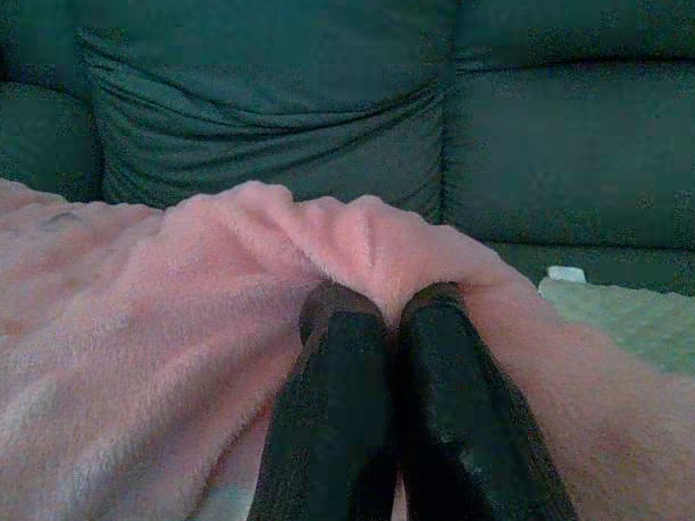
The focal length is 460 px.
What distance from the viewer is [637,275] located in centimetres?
56.2

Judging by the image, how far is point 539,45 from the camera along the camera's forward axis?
574 millimetres

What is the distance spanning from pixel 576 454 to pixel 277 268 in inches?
2.75

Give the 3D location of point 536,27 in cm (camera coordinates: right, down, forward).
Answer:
(23.4, -28.9, 56.0)

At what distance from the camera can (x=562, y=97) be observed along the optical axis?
582mm

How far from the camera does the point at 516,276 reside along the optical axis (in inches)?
4.56

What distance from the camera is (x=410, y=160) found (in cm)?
62.2

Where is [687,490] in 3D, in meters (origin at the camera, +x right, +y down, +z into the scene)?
(0.048, 0.032, 0.064)

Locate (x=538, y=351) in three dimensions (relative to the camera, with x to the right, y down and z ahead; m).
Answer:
(0.038, 0.018, 0.091)

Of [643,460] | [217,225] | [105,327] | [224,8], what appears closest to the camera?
[643,460]

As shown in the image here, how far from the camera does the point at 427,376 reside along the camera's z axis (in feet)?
0.213

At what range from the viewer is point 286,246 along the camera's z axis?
0.108m

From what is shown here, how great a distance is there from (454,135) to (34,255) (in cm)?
56.3

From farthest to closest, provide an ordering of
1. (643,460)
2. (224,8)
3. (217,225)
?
1. (224,8)
2. (217,225)
3. (643,460)

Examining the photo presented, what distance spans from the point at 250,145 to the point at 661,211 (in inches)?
21.05

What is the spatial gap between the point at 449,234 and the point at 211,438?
0.071 meters

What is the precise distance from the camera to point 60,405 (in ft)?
0.265

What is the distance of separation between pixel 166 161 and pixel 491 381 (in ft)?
2.023

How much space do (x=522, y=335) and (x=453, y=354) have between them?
0.119 feet

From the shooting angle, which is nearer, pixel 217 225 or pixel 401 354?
pixel 401 354

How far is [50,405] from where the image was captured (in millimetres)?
80

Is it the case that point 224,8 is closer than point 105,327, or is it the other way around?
point 105,327

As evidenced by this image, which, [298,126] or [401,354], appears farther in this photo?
[298,126]
